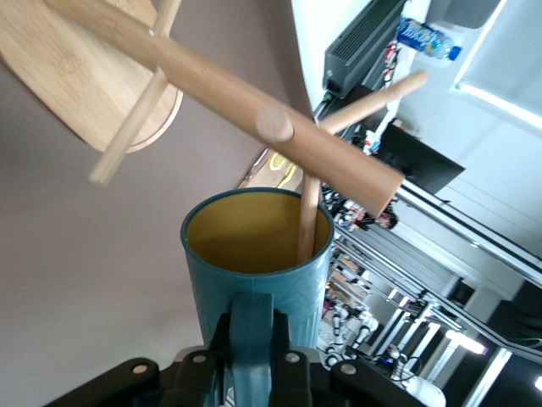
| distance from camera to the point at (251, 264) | 8.4 inches |
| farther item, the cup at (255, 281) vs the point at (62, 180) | the point at (62, 180) |
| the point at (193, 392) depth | 3.6 inches |
